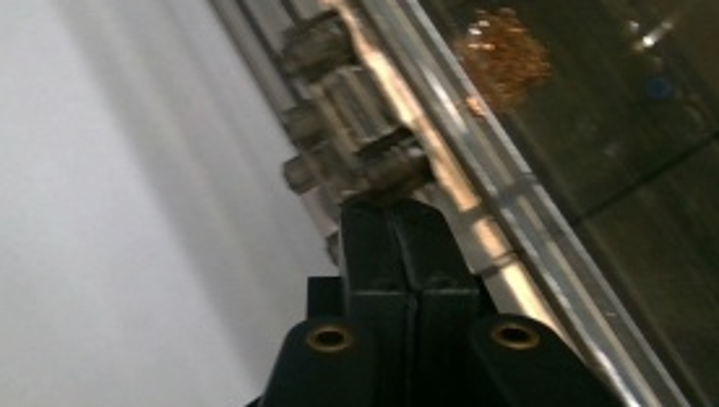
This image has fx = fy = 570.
i need the depth for pixel (527,376)

6.5 centimetres.

What depth does the camera see pixel (597,63) at?

20.9 centimetres.

How far do you reckon pixel (527,376) is from pixel (597,63)?

17.4 centimetres.

How far off is pixel (105,249) from whoever took this picture?

17.1 centimetres.

How far away does pixel (79,361) sit from the point where this was shot?

16.2 centimetres.

Can you tell how far pixel (11,168) is from the camera?

17.3 centimetres.

